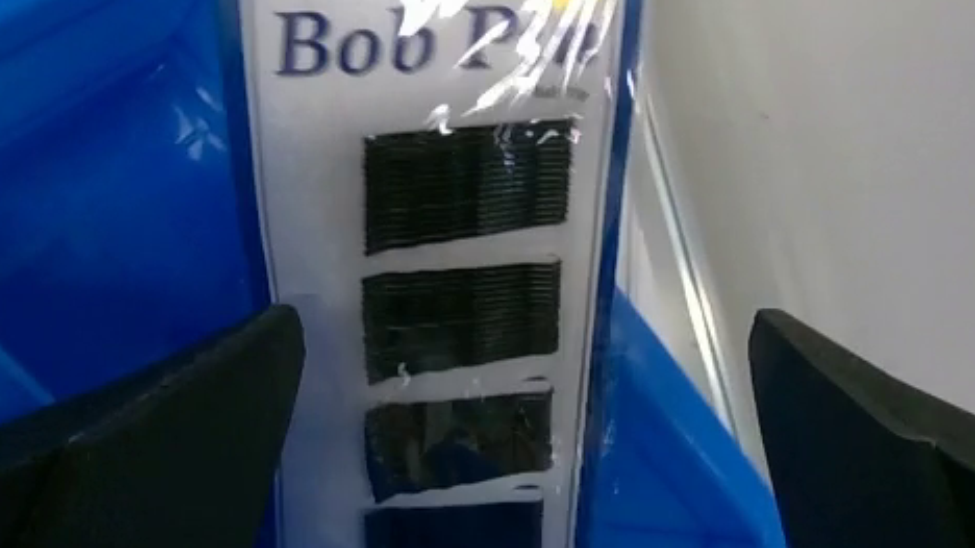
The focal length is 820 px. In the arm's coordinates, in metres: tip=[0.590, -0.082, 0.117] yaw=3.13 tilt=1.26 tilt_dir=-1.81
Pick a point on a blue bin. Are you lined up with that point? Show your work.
Blue bin: at (57, 246)
Spot straight below the gripper: (472, 340)
Gap right in the picture ~ -0.072 m
Gap up in the picture ~ 0.023 m
Picture right, in the arm's axes = (cos(yaw), sin(yaw)) = (cos(3.13), sin(3.13)) = (-1.000, 0.012)
Picture up, in the arm's axes = (-sin(yaw), cos(yaw)) = (-0.012, -1.000)
Move = gap right * picture right + gap up * picture up = -0.072 * (-1.000, 0.012) + 0.023 * (-0.012, -1.000) = (0.072, -0.024) m
Target = tip + move = (0.590, -0.082) + (0.072, -0.024) = (0.662, -0.106) m
Length of the move = sqrt(0.072**2 + (-0.024)**2) = 0.076 m
Lined up (within 0.02 m)? 0.076 >= 0.02, so no
